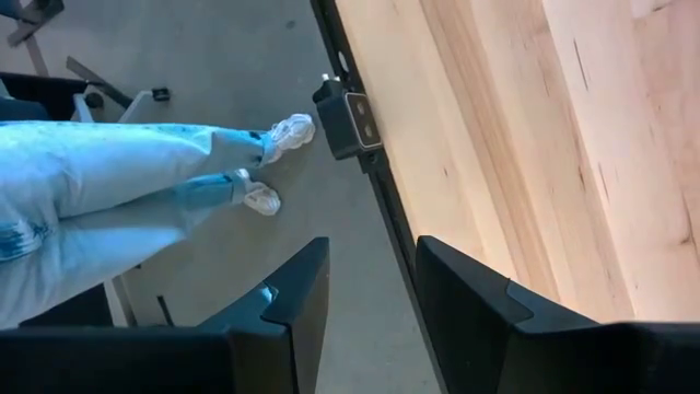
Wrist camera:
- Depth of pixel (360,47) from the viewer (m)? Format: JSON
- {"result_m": 0.297}
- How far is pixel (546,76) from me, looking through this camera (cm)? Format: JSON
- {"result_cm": 25.3}
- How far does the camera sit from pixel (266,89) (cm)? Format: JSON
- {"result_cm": 126.0}
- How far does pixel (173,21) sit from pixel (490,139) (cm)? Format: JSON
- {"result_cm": 149.5}
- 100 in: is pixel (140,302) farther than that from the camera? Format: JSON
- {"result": false}
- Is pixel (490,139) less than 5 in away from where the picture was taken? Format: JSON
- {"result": false}
